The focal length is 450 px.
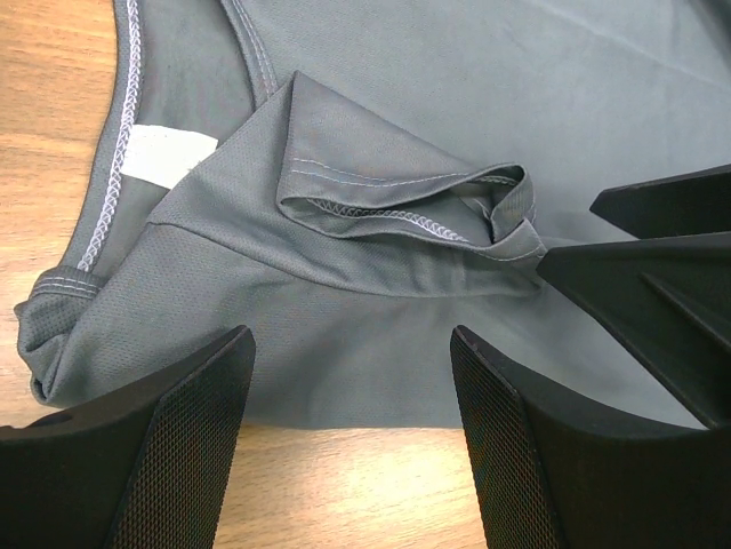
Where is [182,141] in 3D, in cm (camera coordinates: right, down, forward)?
(-7.5, -5.6, 17.9)

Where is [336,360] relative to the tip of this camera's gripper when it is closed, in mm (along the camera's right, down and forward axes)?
(-7, 16, 44)

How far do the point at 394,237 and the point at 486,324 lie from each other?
6.5 cm

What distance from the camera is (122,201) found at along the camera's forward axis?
17.0 centimetres

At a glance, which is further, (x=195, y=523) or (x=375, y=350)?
(x=375, y=350)

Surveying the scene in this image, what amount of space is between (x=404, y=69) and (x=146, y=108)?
0.406 ft

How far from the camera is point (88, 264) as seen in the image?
0.536ft

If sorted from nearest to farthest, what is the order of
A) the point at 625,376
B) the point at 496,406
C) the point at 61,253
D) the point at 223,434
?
the point at 496,406 → the point at 223,434 → the point at 61,253 → the point at 625,376

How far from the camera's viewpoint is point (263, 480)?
0.587ft

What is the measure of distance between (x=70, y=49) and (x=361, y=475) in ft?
0.682

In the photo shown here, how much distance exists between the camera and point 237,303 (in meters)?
0.169

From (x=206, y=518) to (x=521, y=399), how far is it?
0.080 metres

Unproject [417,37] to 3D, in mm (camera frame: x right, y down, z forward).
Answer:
(25, -126, 231)

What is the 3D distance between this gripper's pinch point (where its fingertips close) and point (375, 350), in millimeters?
53

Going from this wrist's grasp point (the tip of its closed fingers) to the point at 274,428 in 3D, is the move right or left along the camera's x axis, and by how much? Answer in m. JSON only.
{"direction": "left", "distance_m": 0.032}

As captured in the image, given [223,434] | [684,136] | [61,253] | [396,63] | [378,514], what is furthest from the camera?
[684,136]

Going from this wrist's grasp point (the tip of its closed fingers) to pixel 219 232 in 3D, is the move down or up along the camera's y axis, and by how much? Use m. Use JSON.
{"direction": "up", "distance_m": 0.036}

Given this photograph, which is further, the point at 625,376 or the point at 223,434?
the point at 625,376

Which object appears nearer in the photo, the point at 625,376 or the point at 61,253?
the point at 61,253

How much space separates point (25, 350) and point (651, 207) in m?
0.253

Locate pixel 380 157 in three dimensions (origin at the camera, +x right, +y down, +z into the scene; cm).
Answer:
(0.6, -5.6, 20.6)

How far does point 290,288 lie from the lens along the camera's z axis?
182mm

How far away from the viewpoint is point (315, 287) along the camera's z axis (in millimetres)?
187

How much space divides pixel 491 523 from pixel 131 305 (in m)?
0.129

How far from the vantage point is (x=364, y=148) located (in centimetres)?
20.4

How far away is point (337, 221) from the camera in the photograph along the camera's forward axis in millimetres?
195

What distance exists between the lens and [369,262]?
0.200 m
